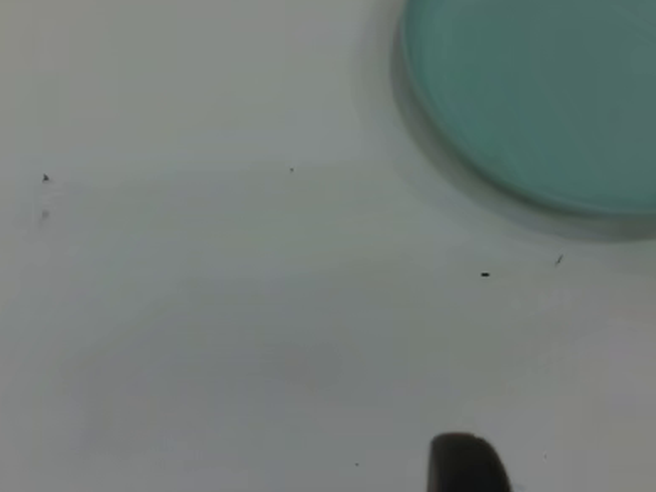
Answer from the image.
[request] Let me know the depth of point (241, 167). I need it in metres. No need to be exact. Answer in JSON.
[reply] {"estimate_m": 0.50}
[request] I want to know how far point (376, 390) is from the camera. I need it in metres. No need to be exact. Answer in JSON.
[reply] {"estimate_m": 0.45}
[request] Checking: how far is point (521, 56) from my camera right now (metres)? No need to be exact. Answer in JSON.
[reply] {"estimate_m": 0.53}
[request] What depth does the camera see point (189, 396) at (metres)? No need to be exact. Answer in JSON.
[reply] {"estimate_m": 0.44}
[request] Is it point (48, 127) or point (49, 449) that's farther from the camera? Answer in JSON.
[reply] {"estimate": "point (48, 127)"}
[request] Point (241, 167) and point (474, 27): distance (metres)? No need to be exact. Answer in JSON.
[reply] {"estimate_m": 0.14}
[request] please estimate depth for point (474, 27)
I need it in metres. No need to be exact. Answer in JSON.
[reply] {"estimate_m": 0.54}
